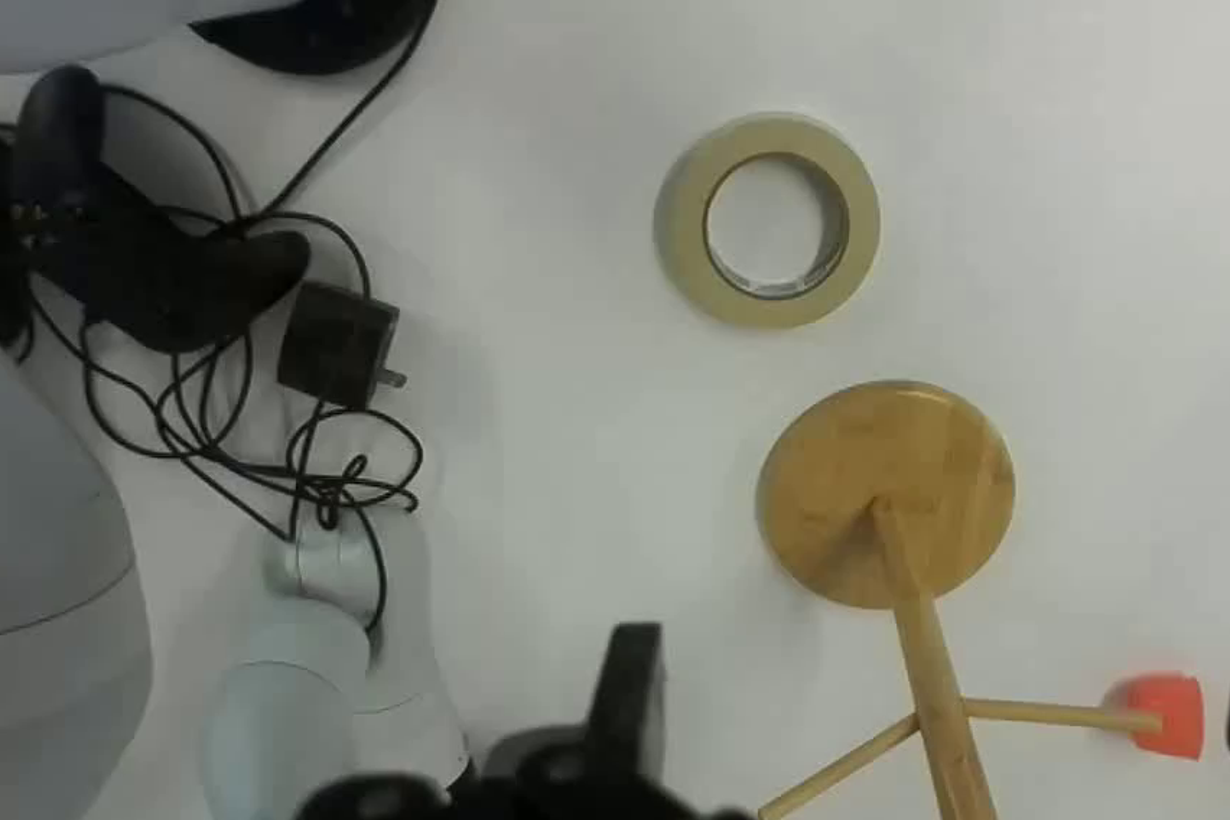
Tell me how far into the scene the tape sits, measured from the camera. Round it.
Answer:
24 inches.
The black plug at <339, 329> and the tape at <764, 305>: distance? Round it.
Answer:
9 inches.
What width must the gripper clear to close on the black plug? Round it.
Answer:
2 inches.
the tape how wide
Round it.
Answer:
5 inches.
